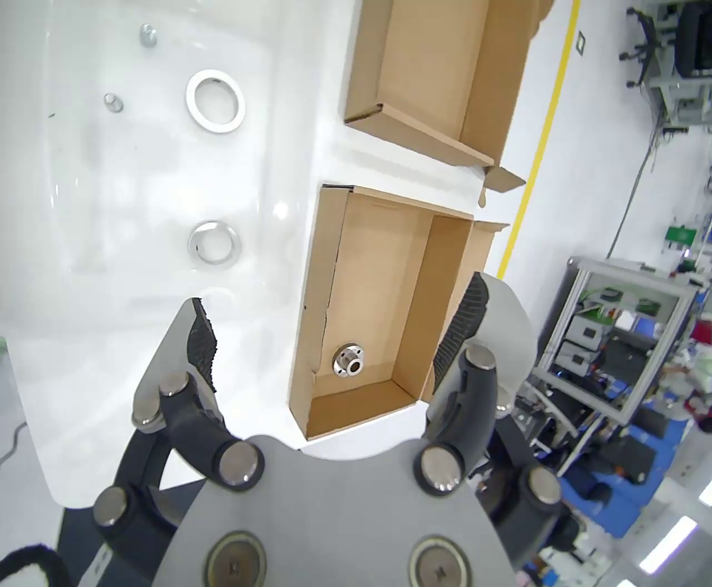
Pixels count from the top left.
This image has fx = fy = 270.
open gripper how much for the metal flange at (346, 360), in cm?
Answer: Approximately 4.8 cm.
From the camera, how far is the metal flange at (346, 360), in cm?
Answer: Approximately 40.6 cm.
